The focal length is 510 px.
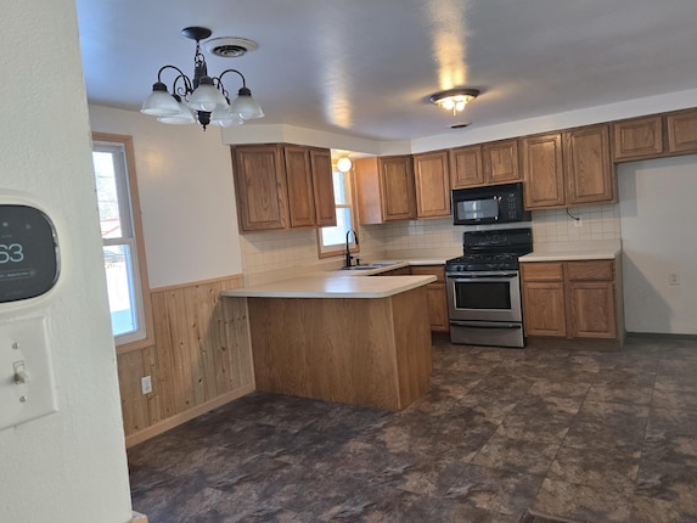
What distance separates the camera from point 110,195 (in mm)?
3369

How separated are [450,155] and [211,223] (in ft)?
9.20

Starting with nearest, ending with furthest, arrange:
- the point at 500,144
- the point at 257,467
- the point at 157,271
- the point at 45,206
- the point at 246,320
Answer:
the point at 45,206 < the point at 257,467 < the point at 157,271 < the point at 246,320 < the point at 500,144

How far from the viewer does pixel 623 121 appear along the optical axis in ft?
14.9

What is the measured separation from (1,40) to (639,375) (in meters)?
4.40

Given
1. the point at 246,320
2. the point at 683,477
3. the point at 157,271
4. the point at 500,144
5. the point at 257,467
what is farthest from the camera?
the point at 500,144

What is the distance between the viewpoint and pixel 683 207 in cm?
464

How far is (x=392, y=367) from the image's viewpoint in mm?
3571

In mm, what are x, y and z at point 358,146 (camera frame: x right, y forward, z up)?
(105, 5392, 1227)

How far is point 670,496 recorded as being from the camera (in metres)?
2.26

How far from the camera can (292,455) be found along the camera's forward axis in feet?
9.97

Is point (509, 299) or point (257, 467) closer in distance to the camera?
point (257, 467)

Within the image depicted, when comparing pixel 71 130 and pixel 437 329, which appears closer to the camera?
pixel 71 130

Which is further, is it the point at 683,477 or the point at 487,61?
the point at 487,61

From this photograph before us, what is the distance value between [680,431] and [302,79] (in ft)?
9.99

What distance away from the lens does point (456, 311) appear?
17.2ft

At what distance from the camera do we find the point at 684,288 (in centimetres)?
472

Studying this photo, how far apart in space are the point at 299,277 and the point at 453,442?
7.30 feet

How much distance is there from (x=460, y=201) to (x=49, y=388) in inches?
206

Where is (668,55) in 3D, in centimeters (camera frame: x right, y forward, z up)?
(204, 320, 131)

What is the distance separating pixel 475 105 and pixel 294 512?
3353 mm

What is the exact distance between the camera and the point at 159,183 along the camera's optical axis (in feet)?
11.9

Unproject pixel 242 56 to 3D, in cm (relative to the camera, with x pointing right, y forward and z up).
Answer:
(-55, 265, 107)
